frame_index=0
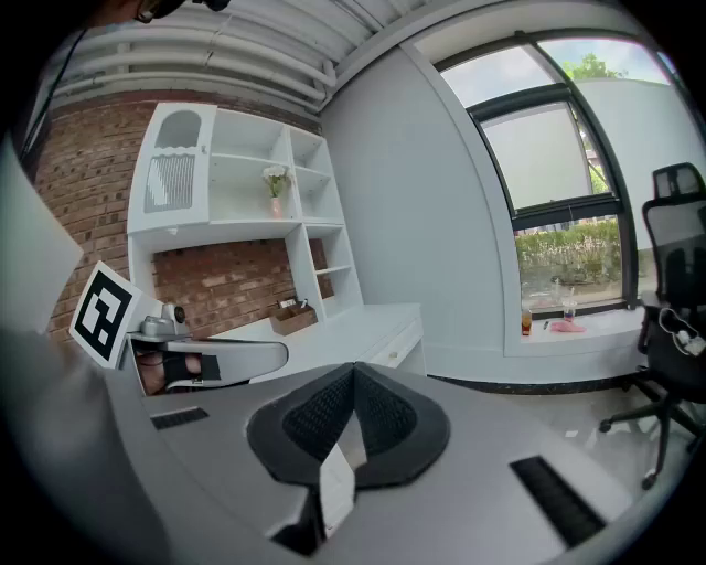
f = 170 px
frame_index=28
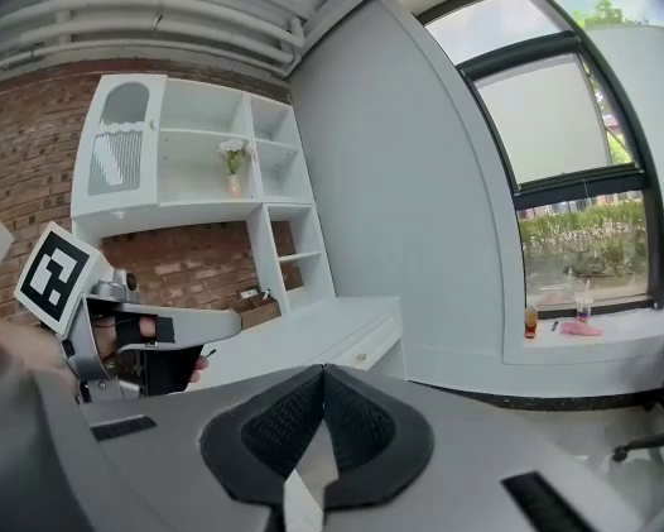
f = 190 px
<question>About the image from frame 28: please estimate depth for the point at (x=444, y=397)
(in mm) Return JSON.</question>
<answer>{"value_mm": 63}</answer>
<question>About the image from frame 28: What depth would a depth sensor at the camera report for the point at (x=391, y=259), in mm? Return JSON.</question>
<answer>{"value_mm": 1093}</answer>
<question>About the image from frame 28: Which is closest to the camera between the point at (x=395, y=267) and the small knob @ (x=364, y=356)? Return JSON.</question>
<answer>{"value": "small knob @ (x=364, y=356)"}</answer>
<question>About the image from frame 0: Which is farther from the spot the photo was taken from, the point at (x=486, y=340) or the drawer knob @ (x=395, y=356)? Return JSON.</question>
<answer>{"value": "point at (x=486, y=340)"}</answer>
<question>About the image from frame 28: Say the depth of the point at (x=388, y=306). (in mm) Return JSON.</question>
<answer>{"value_mm": 690}</answer>
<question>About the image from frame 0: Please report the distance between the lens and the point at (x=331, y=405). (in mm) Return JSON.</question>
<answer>{"value_mm": 79}</answer>
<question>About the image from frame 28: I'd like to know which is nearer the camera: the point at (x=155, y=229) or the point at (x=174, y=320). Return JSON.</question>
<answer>{"value": "point at (x=174, y=320)"}</answer>
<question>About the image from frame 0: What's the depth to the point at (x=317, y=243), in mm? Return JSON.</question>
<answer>{"value_mm": 1187}</answer>
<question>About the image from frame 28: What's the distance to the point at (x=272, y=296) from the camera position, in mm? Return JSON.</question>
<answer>{"value_mm": 876}</answer>
